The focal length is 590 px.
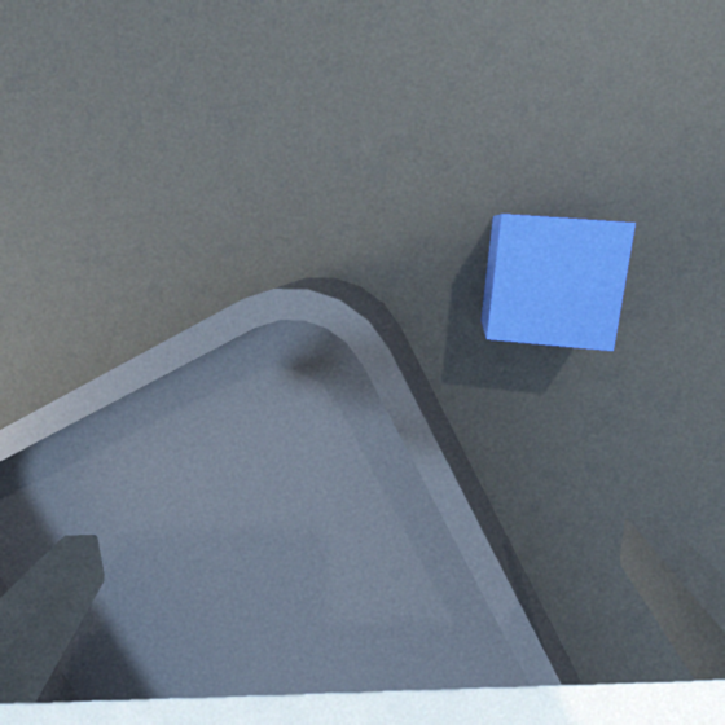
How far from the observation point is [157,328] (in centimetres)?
18.8

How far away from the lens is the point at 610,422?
0.173m

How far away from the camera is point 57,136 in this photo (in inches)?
7.03

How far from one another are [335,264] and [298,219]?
0.056ft

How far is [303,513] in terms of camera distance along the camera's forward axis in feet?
0.627

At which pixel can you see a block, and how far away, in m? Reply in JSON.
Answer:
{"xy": [556, 280], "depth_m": 0.138}

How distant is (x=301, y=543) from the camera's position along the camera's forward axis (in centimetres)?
19.4

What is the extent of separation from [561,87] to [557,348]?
0.070 metres

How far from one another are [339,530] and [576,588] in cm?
7.7

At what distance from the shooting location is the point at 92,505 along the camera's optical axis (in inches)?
7.96

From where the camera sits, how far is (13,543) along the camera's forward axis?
21.1cm

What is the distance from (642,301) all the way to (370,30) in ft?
0.345

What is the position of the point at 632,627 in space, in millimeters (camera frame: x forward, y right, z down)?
(187, 85, 84)

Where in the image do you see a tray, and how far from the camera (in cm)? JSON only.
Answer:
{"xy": [273, 517], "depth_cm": 19.3}

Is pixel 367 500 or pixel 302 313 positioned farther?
pixel 367 500

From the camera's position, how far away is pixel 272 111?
16.8 centimetres

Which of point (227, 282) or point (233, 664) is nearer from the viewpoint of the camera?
point (227, 282)

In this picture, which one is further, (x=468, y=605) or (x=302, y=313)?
(x=468, y=605)

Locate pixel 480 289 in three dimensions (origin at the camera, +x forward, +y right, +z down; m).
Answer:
(0.170, 0.034, -0.021)
